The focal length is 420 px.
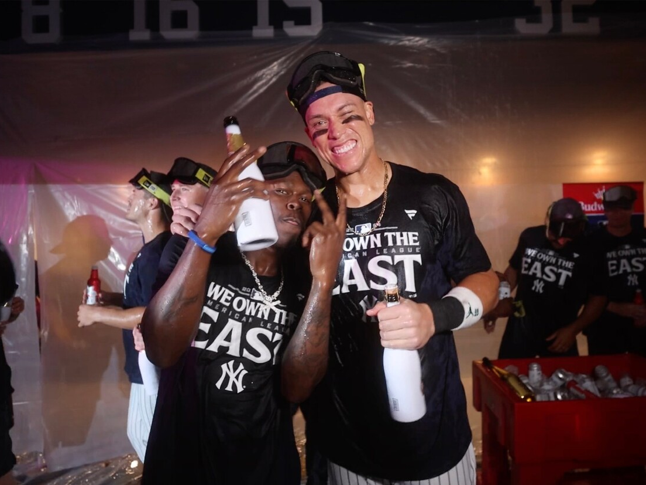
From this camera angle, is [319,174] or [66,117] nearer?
[319,174]

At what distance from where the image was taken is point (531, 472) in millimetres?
2031

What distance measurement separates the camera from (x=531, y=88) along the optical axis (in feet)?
10.1

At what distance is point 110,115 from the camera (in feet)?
10.2

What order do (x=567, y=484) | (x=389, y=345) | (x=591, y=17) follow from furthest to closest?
(x=591, y=17), (x=567, y=484), (x=389, y=345)

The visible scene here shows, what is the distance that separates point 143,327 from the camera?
1416 mm

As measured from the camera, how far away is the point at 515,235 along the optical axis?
3179 mm

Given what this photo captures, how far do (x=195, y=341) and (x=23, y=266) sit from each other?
8.15ft

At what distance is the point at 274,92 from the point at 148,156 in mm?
1057

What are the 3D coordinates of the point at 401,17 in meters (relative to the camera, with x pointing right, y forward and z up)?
(0.66, 3.51, 1.88)

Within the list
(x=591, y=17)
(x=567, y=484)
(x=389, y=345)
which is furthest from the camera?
(x=591, y=17)

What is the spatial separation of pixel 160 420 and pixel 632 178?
11.6 feet

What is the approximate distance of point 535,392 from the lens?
7.55 ft

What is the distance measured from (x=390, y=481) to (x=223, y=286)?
3.24 ft

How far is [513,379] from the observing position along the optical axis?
2.25 m

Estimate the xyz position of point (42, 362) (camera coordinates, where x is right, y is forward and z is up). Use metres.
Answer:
(-2.16, 3.25, -0.93)

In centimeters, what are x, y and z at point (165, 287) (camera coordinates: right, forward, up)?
(-51, 136, -15)

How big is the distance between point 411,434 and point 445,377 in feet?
0.84

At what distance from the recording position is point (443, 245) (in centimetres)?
168

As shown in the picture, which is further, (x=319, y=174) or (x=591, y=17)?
(x=591, y=17)

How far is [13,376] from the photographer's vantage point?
3262 millimetres

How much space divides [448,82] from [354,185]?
5.99ft
